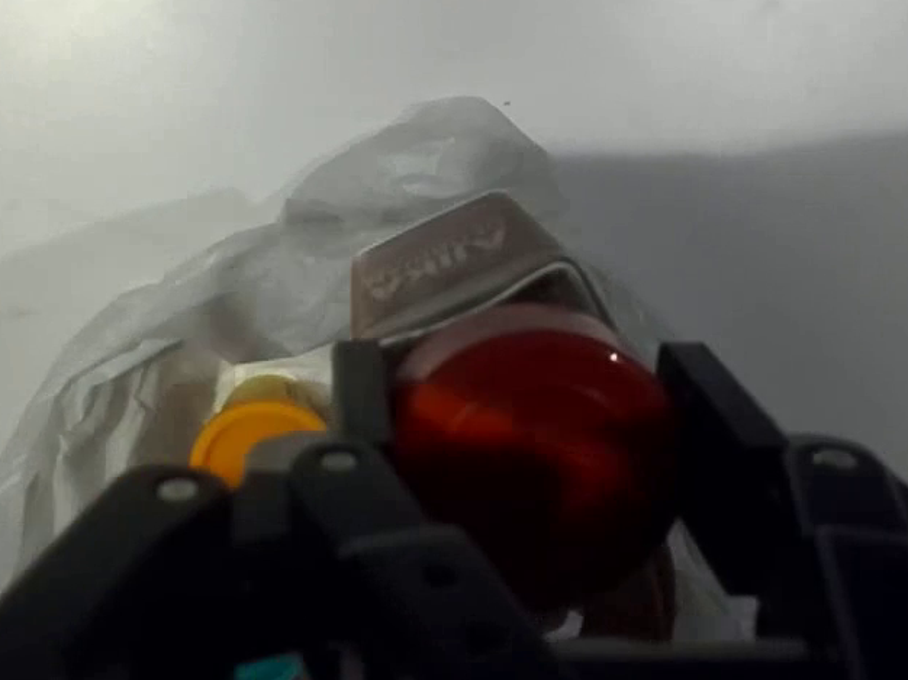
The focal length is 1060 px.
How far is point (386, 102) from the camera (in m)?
0.382
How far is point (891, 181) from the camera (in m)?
0.390
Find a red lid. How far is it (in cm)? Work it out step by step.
Position in the image: (535, 442)
Edge pixels: (432, 335), (650, 552)
Size in pixels = sqrt((650 - 432)**2 + (552 - 335)**2) = 308 px
Real size ~ 4.5 cm
Depth = focal length * real size / size in pixels = 1060 * 4.5 / 308 = 15.5 cm
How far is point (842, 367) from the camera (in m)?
0.403
